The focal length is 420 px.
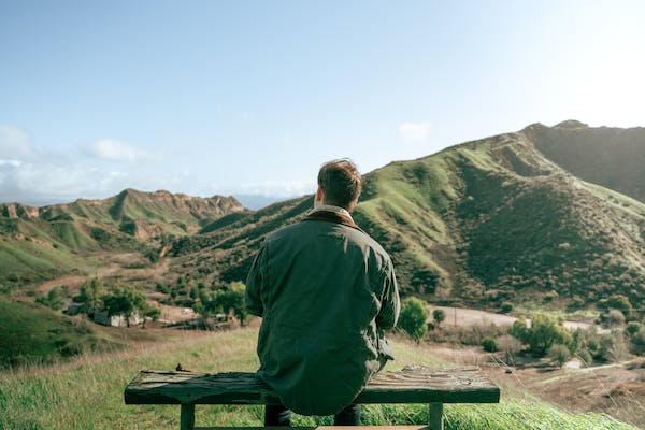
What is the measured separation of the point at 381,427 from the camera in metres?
2.64

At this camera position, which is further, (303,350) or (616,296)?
(616,296)

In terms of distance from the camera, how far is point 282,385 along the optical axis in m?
2.40

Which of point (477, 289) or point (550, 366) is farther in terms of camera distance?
point (477, 289)

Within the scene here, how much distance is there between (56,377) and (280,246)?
6398 millimetres

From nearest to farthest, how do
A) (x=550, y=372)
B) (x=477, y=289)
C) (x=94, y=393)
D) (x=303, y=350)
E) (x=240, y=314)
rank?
1. (x=303, y=350)
2. (x=94, y=393)
3. (x=550, y=372)
4. (x=240, y=314)
5. (x=477, y=289)

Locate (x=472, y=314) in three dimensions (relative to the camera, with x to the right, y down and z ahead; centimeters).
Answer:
(1616, 1071, 4491)

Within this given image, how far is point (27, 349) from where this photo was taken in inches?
761

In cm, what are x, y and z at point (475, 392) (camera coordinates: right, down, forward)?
(97, 113, 265)

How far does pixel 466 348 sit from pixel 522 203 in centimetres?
4149

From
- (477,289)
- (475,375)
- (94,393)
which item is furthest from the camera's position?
(477,289)

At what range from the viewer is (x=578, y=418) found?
378 centimetres

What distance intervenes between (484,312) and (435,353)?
108 ft

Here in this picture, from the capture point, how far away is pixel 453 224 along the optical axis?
234 feet

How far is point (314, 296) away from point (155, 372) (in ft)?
4.78

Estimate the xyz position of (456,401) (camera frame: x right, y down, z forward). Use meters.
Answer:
(0.86, 1.19, 2.67)

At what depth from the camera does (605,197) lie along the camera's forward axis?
3034 inches

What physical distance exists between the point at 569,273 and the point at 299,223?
57088 mm

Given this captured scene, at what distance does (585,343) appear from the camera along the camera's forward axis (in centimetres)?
3384

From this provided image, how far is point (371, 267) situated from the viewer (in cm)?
245

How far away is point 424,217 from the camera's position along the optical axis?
233ft

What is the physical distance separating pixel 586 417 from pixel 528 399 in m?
1.45

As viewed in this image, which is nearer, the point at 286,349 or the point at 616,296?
the point at 286,349
